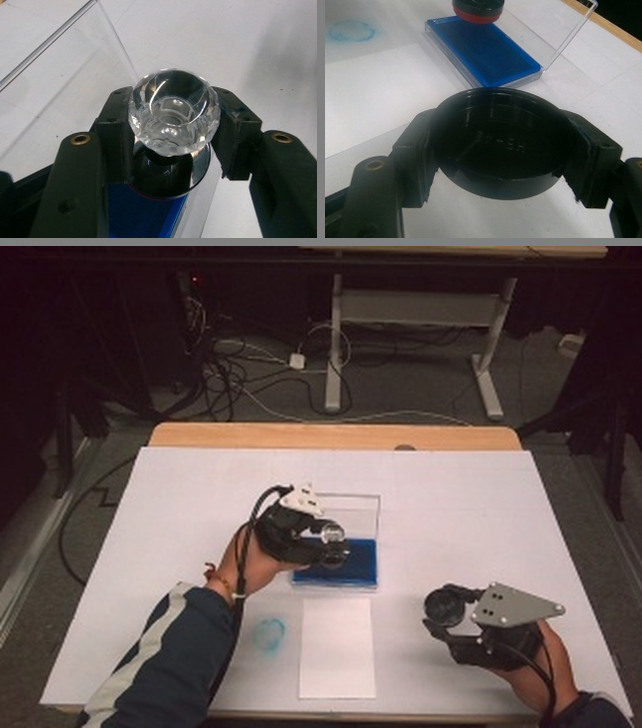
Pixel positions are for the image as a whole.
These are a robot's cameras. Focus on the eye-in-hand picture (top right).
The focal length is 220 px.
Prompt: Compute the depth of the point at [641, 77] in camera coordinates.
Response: 32.0 cm

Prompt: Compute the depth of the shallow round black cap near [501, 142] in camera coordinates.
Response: 8.2 cm

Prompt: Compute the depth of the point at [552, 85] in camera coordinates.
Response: 26.5 cm

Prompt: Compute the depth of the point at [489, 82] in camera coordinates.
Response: 22.3 cm

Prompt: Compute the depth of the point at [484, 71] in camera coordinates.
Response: 23.2 cm

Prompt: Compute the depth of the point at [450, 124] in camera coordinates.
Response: 8.6 cm

